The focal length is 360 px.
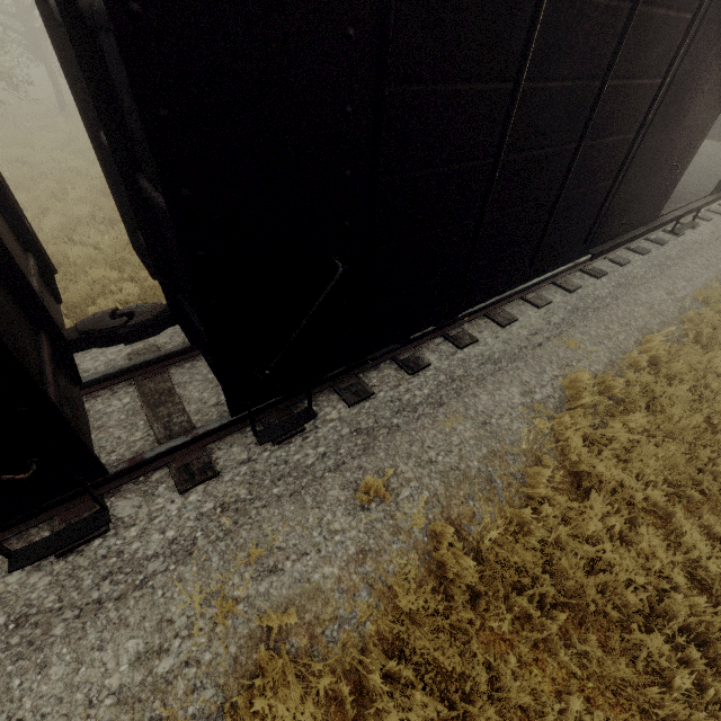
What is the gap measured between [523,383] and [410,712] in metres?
3.99

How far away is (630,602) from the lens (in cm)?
346

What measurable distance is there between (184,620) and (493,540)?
311 cm

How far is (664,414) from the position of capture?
502 cm

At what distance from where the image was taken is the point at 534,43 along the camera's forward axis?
263 centimetres

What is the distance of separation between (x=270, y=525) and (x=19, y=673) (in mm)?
2026

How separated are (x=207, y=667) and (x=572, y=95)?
5706 mm

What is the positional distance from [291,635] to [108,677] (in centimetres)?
136

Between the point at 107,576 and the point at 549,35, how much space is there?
221 inches

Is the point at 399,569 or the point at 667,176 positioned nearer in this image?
the point at 399,569

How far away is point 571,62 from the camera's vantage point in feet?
9.74

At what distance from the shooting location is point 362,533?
11.8ft

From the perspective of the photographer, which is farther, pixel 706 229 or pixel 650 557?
pixel 706 229

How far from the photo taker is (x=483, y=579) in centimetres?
348

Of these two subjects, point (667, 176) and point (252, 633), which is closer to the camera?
point (252, 633)

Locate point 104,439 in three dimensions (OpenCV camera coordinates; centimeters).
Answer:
(-290, 90, 407)

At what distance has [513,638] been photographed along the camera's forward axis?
3420 mm

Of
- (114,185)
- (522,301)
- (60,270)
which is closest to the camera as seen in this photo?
(114,185)

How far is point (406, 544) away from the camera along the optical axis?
3.67m

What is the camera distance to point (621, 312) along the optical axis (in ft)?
22.4

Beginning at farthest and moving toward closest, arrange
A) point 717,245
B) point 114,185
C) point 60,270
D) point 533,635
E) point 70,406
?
point 717,245 > point 60,270 > point 114,185 > point 533,635 > point 70,406

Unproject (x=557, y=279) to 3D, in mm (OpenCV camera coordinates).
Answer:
(3926, -1609, 7199)

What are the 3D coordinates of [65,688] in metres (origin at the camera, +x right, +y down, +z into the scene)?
(-2.18, 2.43, 2.67)
